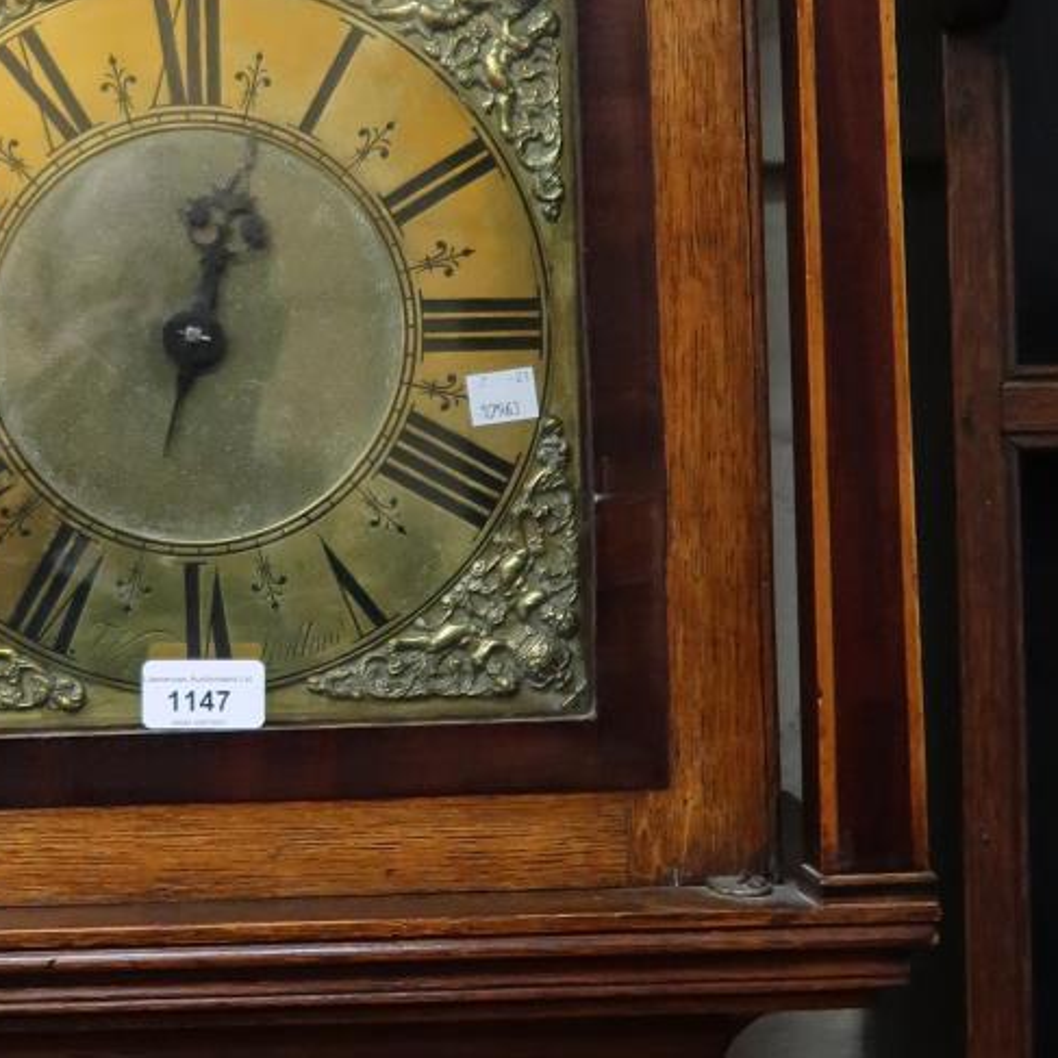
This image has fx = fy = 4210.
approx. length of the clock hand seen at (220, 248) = 0.12 meters
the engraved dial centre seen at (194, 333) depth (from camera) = 1.55 meters
